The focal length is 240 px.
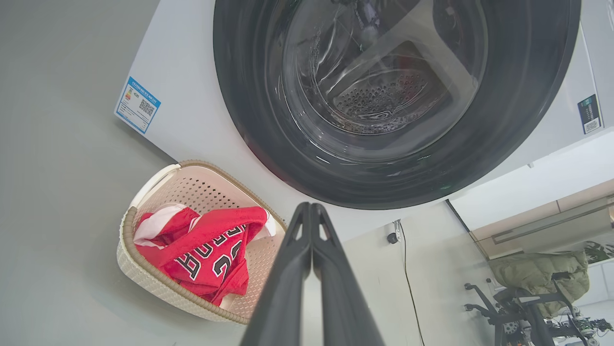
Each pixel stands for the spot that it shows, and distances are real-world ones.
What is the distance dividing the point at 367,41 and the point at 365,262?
96.2 centimetres

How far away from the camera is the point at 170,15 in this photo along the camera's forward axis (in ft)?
1.119

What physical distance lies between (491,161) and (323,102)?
0.288m

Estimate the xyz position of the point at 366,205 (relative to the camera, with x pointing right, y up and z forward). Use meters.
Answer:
(0.108, -0.039, 0.438)

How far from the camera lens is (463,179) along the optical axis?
38.9 centimetres

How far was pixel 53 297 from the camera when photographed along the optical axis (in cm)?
28.6

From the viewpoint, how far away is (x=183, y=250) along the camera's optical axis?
0.322 meters

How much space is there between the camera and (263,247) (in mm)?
471

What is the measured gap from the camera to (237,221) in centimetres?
38.8

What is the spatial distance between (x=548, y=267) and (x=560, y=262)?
0.298 ft

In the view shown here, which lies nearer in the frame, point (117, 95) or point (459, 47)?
point (459, 47)

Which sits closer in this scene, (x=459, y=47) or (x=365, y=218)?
(x=459, y=47)

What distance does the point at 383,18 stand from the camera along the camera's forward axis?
320 millimetres

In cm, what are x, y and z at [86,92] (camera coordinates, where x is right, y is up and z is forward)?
(-39.2, 16.4, 39.3)

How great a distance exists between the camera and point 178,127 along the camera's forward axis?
449 millimetres

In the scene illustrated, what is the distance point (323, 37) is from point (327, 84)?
0.221 ft

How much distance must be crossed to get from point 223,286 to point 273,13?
39.6cm

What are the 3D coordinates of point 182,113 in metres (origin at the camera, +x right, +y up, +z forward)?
(-0.234, 0.133, 0.429)

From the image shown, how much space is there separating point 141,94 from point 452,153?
56.3cm

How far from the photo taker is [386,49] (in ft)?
1.127

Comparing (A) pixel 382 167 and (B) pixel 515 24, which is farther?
(A) pixel 382 167
